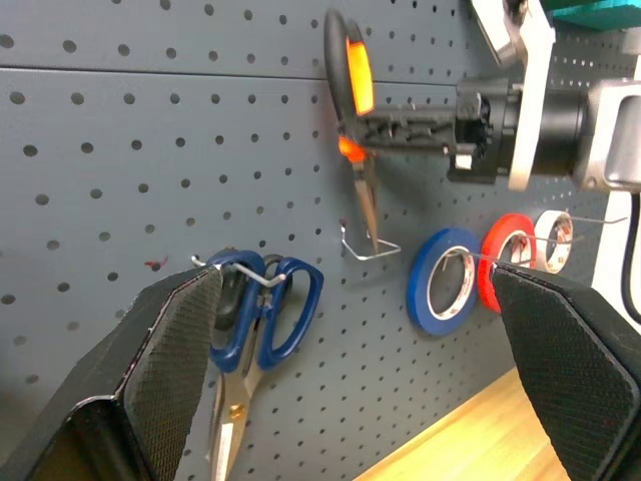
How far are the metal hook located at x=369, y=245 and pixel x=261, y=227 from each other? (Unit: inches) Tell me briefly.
Close to 4.0in.
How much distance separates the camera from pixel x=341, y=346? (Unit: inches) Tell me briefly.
Maybe 13.9in.
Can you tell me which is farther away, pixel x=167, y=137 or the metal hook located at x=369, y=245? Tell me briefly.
The metal hook located at x=369, y=245 sits farther back.
